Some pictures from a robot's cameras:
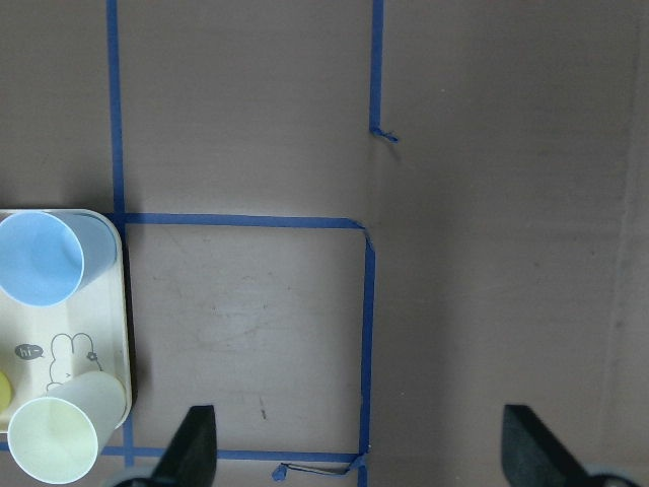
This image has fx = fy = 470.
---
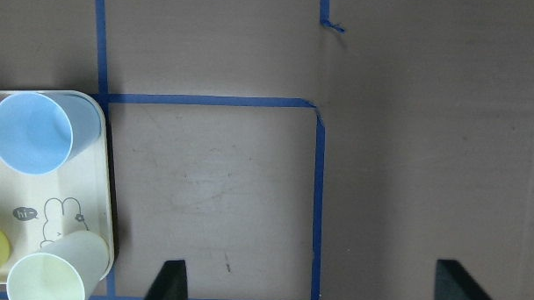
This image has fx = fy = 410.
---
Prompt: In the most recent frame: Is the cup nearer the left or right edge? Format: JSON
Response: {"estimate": "left"}

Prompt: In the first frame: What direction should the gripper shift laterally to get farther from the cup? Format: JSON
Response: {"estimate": "right"}

